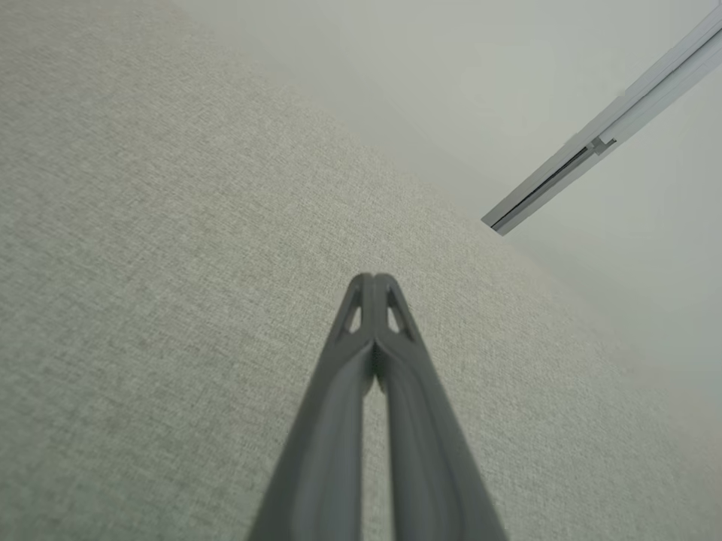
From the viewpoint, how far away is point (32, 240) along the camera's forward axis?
0.14 meters

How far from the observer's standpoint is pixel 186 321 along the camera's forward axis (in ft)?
0.52

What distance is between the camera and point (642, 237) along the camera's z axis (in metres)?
0.68

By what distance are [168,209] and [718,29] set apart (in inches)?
29.06

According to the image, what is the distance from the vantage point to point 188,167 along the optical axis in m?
0.21

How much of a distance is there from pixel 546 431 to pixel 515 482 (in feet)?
0.17

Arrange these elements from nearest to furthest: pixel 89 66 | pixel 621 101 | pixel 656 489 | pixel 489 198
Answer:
pixel 89 66 < pixel 656 489 < pixel 621 101 < pixel 489 198

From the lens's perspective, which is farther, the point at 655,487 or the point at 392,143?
the point at 392,143

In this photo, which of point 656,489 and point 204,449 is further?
point 656,489

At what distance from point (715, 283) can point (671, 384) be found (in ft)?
1.45

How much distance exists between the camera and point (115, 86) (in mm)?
219

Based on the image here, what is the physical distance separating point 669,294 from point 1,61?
3.362ft

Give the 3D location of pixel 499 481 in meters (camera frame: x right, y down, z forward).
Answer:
(0.073, 0.112, 0.192)

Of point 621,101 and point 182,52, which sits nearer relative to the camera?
point 182,52

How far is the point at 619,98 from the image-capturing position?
54.6 cm

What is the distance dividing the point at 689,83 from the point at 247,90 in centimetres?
64.4

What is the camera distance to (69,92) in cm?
19.7

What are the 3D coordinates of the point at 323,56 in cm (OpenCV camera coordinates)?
(-6.3, -36.2, 61.1)

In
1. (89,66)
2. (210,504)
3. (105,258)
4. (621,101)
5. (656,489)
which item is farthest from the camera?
(621,101)

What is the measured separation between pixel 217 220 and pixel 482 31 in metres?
0.55

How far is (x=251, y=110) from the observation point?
28.2cm

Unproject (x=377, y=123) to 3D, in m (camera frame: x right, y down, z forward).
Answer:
(0.029, -0.268, 0.661)

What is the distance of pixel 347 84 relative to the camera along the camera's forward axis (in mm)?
631
